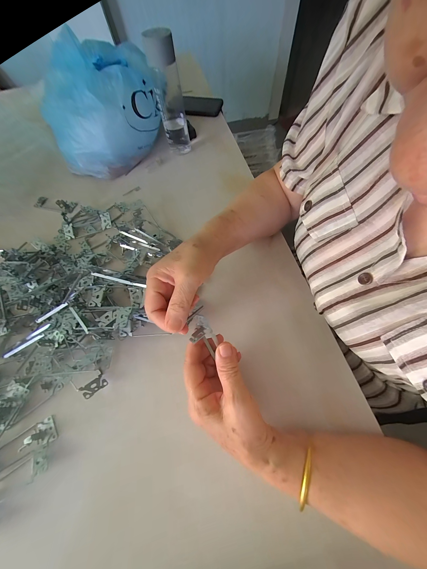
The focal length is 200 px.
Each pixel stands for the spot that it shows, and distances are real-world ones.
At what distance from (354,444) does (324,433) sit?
0.031 m

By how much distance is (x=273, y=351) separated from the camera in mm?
316

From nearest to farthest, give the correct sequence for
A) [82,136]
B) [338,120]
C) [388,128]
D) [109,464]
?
[388,128] → [338,120] → [109,464] → [82,136]

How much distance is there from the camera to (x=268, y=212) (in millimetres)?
333

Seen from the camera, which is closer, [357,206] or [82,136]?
[357,206]

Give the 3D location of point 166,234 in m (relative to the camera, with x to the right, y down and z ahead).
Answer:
(-0.096, -0.102, 0.407)

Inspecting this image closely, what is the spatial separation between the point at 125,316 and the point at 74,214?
32.4cm

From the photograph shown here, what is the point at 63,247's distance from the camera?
41.6 cm

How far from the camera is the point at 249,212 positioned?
317mm

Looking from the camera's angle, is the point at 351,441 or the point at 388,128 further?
the point at 351,441

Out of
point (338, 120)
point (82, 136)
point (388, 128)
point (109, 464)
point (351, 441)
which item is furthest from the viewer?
point (82, 136)

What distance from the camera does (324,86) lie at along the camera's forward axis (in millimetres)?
228

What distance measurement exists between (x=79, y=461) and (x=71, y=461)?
0.010 m

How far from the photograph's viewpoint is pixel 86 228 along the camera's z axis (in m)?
0.437

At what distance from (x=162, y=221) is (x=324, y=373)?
1.586 ft

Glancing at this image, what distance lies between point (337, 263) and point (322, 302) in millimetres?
49

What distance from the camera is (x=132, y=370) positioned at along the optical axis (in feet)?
1.028

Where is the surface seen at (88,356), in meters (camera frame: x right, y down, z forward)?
(-0.174, 0.100, 0.276)

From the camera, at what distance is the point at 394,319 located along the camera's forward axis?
0.178 metres

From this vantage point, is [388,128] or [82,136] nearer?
[388,128]

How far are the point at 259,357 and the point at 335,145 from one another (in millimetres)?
290

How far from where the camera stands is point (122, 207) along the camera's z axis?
0.461m

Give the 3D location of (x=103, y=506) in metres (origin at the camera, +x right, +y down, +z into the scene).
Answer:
(-0.136, 0.275, 0.247)
